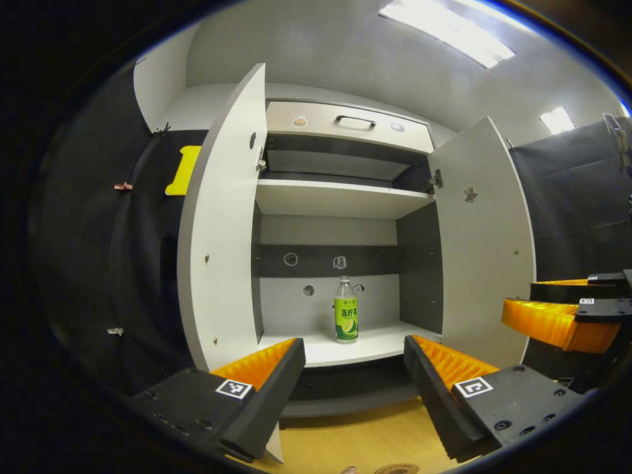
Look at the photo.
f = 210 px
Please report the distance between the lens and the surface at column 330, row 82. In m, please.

Around 1.365 m.

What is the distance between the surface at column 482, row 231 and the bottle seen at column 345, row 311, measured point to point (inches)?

Around 15.9 in.

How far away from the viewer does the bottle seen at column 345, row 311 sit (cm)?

Around 51.8 cm.

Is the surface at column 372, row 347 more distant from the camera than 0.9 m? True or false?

False.

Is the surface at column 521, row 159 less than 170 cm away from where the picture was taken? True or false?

True.

